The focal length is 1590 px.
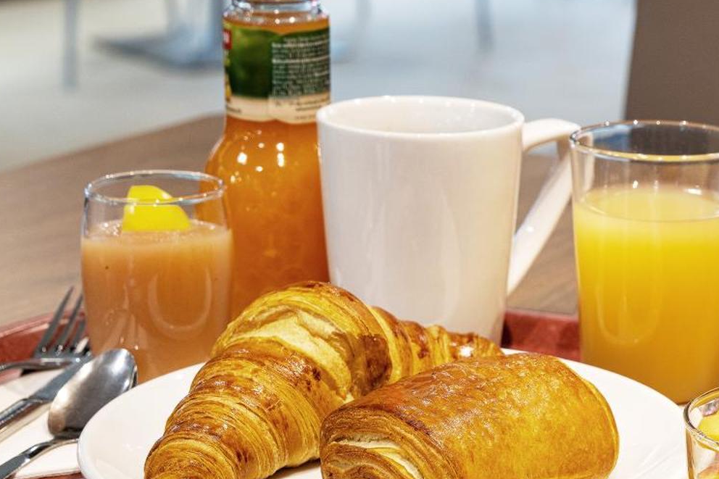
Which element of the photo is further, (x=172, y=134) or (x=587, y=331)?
(x=172, y=134)

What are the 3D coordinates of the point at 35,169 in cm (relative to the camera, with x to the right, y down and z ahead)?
(-23, -5, 114)

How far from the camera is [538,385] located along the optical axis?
557mm

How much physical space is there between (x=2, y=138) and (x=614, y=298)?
10.2 feet

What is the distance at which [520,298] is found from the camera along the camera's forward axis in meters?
0.87

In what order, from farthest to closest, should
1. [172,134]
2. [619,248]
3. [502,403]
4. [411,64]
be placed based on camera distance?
[411,64]
[172,134]
[619,248]
[502,403]

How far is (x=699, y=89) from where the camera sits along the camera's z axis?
1.31m

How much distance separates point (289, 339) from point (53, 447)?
0.11 meters

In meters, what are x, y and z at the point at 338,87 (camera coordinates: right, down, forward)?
(-0.05, -0.38, 3.94)

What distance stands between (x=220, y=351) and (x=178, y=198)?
0.13 m

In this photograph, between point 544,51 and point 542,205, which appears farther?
point 544,51

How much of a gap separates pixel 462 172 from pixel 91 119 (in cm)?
320

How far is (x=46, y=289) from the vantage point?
2.89ft

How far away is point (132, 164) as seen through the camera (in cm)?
113

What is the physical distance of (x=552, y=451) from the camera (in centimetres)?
54

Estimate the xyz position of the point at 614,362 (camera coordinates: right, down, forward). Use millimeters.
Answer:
(116, 56, 716)

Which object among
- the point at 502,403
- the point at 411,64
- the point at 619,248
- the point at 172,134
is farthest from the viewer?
the point at 411,64

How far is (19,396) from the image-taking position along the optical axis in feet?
2.33

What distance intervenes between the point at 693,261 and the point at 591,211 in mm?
50

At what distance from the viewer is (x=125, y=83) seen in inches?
165

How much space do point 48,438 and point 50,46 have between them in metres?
4.07

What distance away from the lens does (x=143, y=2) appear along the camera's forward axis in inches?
205
